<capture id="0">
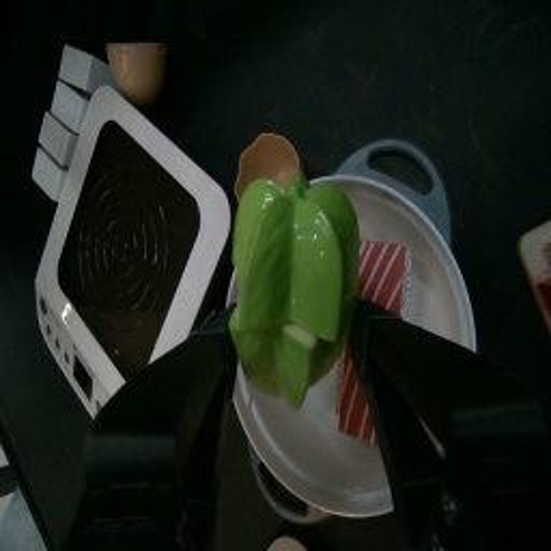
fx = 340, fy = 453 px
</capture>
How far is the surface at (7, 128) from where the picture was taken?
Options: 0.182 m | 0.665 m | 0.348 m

0.348 m

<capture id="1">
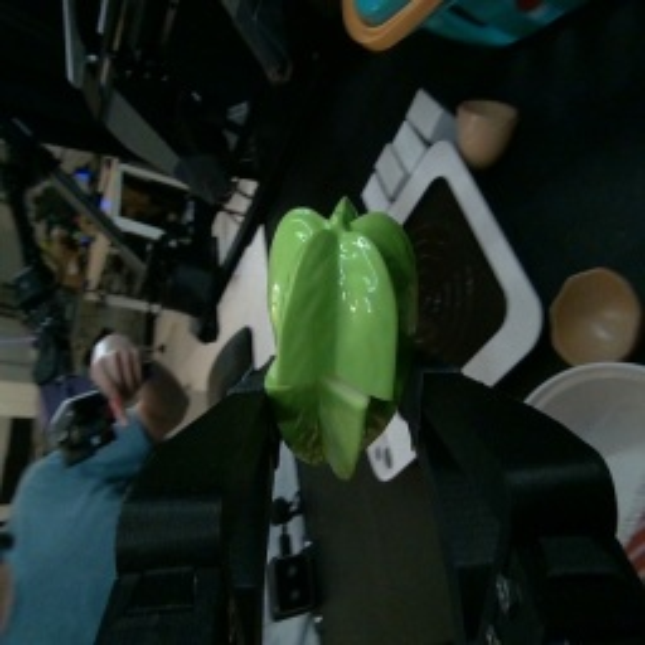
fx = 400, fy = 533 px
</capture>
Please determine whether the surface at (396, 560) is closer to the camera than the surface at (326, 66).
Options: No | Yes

Yes

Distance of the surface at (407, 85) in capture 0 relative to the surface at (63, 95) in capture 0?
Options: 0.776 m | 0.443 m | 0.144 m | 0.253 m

0.253 m

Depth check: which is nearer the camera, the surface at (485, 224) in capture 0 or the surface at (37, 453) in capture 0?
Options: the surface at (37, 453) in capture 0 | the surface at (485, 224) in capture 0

the surface at (485, 224) in capture 0

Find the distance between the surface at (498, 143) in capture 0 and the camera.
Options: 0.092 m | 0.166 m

0.166 m

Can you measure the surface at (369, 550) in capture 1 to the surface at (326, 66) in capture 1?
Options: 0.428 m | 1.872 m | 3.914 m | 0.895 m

0.428 m

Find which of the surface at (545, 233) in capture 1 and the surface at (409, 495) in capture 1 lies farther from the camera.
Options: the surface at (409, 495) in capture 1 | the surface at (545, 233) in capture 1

the surface at (409, 495) in capture 1

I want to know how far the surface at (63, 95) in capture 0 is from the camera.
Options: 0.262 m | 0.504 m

0.262 m

